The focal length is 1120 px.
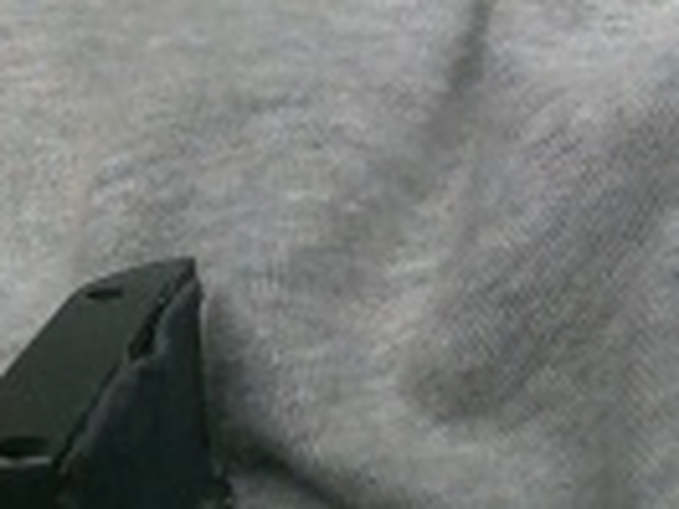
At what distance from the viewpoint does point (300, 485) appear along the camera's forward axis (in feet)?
0.305

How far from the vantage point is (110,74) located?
0.112m

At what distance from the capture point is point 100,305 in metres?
0.086

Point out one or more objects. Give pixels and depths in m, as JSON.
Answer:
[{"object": "cloth", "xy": [542, 53], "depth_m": 0.104}]

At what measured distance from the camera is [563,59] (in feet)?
0.337

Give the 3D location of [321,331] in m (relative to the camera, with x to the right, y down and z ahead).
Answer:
(-0.001, 0.007, 0.096)

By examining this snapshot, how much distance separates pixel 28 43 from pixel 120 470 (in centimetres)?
5.9

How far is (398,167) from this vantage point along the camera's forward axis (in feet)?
0.333

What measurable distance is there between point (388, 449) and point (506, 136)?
1.18 inches

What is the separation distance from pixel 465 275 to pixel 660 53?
27 millimetres

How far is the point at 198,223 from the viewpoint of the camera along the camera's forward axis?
99 mm

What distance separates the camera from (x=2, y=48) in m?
0.117

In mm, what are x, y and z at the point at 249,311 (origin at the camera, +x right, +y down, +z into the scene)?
(-7, 5, 95)

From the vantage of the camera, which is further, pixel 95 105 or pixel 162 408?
pixel 95 105

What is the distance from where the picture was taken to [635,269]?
9.4cm

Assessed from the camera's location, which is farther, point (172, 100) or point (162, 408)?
point (172, 100)

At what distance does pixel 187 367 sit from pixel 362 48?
36mm
